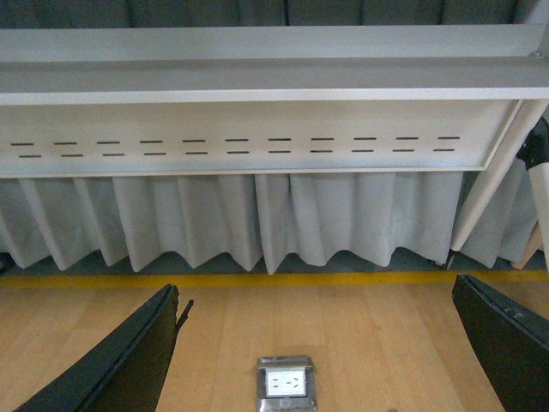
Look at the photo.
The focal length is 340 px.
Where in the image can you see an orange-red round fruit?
No orange-red round fruit in view
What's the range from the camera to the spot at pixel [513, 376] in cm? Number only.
7.9
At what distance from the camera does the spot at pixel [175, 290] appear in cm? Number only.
10.0
